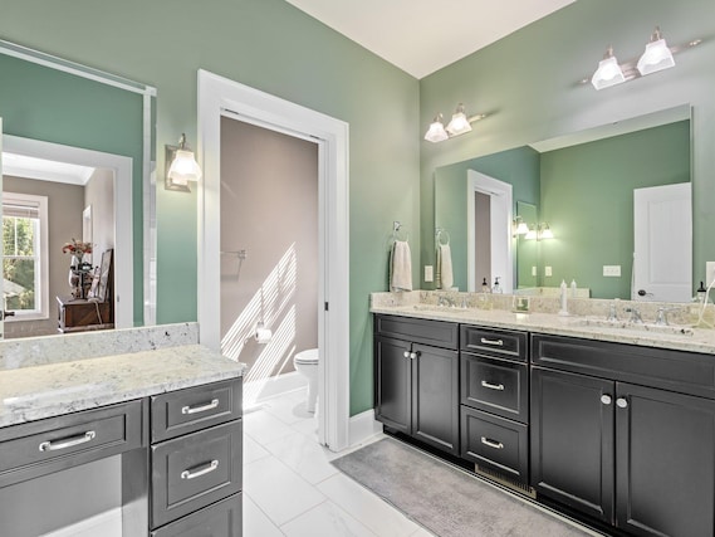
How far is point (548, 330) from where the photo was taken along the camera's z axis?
70.1 inches

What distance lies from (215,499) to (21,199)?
136 cm

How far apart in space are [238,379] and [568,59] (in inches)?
101

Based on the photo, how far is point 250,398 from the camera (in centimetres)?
329

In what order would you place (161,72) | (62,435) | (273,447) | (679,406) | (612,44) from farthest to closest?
(273,447), (612,44), (161,72), (679,406), (62,435)

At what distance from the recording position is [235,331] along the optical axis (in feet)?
10.8

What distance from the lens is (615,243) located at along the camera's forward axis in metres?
2.07

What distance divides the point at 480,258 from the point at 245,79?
76.3 inches

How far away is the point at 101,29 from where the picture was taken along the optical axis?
1.57 metres

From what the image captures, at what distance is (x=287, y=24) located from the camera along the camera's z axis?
87.8 inches

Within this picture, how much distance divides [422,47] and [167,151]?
6.34 feet

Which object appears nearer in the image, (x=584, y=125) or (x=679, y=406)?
(x=679, y=406)

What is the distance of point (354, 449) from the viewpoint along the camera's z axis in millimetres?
2477

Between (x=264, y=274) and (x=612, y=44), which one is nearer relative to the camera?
(x=612, y=44)

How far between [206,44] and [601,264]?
2.46 meters

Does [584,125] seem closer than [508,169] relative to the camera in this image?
Yes

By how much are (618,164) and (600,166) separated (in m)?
0.10

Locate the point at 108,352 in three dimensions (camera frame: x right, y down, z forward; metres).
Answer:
(-1.05, 0.36, 1.57)

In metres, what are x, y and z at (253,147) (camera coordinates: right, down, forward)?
(-0.96, -1.12, 3.42)

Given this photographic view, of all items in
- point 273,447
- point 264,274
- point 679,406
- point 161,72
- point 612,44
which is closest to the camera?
point 679,406

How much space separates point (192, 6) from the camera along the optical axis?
72.0 inches

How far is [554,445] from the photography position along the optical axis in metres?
1.78

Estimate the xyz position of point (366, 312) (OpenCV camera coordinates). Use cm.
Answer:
(7, 32, 270)
